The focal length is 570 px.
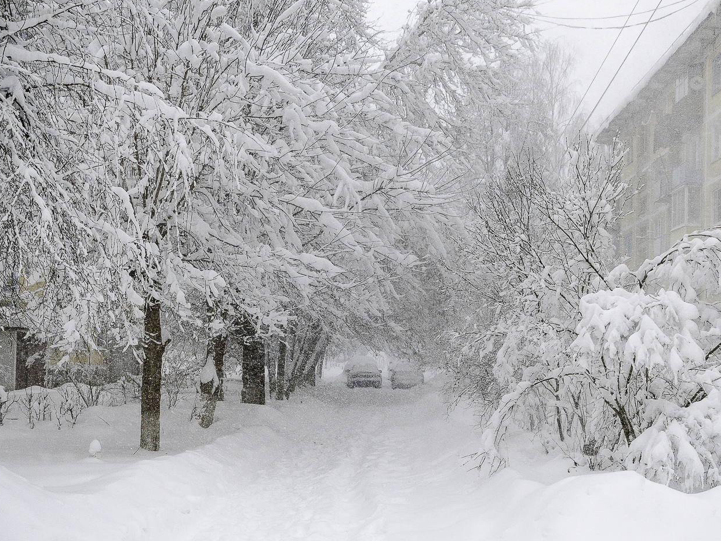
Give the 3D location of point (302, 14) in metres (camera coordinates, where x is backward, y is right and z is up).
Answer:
(-9.46, -0.96, 4.24)

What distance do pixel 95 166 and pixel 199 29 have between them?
3105 mm

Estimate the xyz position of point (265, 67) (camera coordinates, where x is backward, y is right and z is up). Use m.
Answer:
(-6.49, -1.08, 2.31)

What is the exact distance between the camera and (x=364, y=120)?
963cm

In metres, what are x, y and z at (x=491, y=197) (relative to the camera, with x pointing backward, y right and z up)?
(-7.98, 1.82, 1.01)

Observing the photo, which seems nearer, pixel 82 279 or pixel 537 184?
pixel 82 279

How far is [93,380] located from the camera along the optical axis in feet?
56.6

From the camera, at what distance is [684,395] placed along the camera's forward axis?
5.57 m

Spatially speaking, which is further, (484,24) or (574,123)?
(574,123)

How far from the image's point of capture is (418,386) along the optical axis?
31633mm

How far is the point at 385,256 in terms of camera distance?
1016cm

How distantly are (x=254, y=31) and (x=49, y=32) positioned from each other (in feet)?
8.27

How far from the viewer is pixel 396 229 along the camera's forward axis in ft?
31.9

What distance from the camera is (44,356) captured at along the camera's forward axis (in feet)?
63.7

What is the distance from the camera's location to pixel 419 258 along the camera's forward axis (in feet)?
48.6

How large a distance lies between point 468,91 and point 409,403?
14.8 m

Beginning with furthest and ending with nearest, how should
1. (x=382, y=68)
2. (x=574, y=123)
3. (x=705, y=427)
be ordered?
(x=574, y=123), (x=382, y=68), (x=705, y=427)

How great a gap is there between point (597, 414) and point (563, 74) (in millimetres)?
14547

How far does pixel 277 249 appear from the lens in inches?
312

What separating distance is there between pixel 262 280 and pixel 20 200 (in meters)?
4.10

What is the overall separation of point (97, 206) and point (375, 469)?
20.1 ft

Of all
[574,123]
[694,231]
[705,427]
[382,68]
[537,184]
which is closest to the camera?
[705,427]

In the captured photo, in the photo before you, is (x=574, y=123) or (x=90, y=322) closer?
(x=90, y=322)
